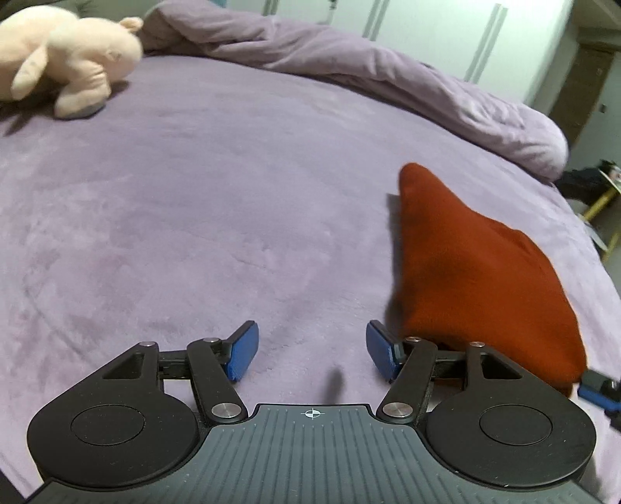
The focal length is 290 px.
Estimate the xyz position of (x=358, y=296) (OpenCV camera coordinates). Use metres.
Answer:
(0.039, 0.032, 0.233)

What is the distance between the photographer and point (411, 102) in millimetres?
736

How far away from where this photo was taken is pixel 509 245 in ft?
0.861

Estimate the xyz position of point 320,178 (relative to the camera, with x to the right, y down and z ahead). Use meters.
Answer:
(0.012, -0.096, 0.349)

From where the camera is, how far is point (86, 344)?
0.148m

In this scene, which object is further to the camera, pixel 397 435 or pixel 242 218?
pixel 242 218

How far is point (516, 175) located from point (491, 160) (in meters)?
0.085

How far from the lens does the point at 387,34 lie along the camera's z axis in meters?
1.542

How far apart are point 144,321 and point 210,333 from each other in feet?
0.160

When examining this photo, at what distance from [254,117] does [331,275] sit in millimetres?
340

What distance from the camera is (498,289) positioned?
0.195 m

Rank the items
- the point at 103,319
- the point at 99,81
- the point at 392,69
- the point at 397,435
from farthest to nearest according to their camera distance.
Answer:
1. the point at 392,69
2. the point at 99,81
3. the point at 103,319
4. the point at 397,435

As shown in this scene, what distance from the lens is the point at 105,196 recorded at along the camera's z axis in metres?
0.242

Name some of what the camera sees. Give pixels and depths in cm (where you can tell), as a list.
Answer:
- pink plush toy [66,58]
- purple bed cover [193,217]: 25.4 cm
- rumpled purple duvet [369,74]: 71.0 cm
- folded rust-red knit garment [473,271]: 19.7 cm

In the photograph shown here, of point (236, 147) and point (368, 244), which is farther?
point (236, 147)

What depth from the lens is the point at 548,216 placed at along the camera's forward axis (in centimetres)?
51.1

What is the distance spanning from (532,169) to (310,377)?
3.232ft

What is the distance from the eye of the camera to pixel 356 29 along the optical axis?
1.578 meters
